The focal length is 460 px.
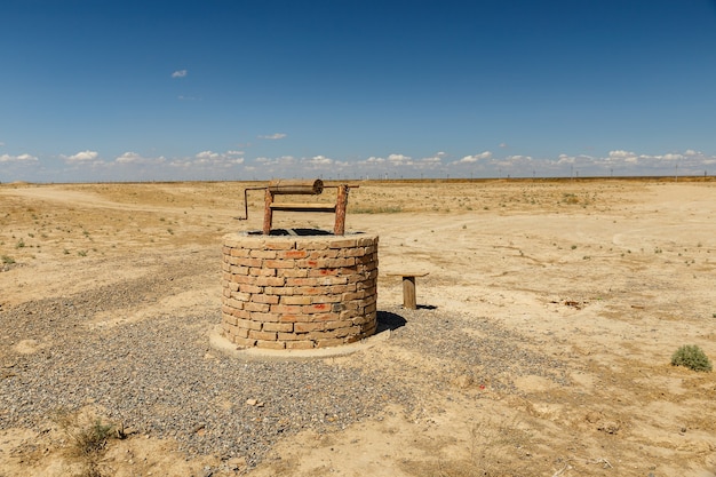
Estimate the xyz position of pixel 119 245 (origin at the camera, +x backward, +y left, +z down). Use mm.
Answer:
(-20484, 10595, 305)

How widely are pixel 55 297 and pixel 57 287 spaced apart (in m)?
1.21

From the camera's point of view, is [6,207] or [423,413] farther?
[6,207]

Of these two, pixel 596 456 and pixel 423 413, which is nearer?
pixel 596 456

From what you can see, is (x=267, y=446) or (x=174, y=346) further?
(x=174, y=346)

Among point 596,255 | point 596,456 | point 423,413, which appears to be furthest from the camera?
point 596,255

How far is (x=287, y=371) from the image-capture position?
22.1ft

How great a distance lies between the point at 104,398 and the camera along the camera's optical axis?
19.9ft

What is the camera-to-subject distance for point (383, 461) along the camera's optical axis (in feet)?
15.6

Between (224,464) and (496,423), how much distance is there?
3122 millimetres

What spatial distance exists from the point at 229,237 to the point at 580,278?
1113cm

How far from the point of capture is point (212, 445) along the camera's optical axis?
5.02 meters

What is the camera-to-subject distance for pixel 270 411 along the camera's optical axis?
570 cm

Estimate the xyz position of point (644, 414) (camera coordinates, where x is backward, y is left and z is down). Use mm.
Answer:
(-5754, -3576, 2198)

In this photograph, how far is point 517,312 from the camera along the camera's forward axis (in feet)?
34.3

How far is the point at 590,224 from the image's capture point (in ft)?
86.8

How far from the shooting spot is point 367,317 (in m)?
7.92

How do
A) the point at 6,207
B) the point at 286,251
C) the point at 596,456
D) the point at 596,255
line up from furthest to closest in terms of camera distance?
the point at 6,207 > the point at 596,255 > the point at 286,251 > the point at 596,456

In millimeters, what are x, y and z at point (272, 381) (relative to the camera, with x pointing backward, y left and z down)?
(-6438, 1190, 1996)

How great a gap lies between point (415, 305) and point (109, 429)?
6.65 meters

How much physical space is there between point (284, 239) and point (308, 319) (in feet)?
4.32

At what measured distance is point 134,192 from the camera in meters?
46.2

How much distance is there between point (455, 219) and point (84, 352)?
25.7 metres
